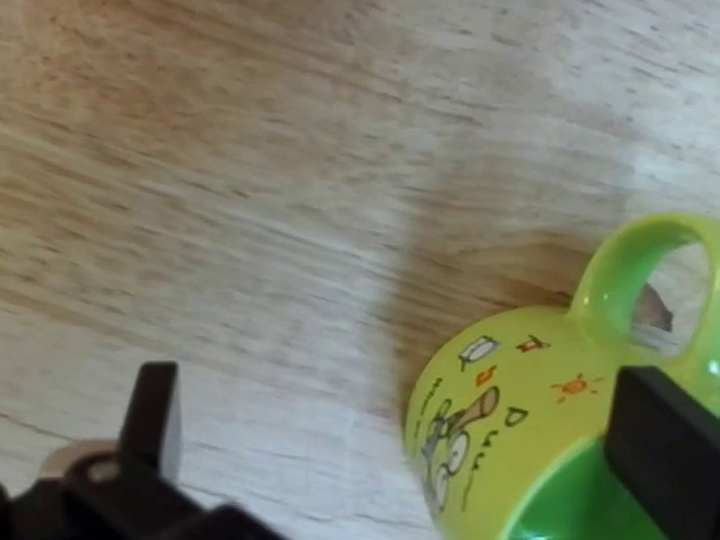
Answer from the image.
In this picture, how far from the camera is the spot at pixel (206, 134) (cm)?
approx. 24.1 centimetres

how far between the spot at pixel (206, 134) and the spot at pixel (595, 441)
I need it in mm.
approx. 140 millimetres

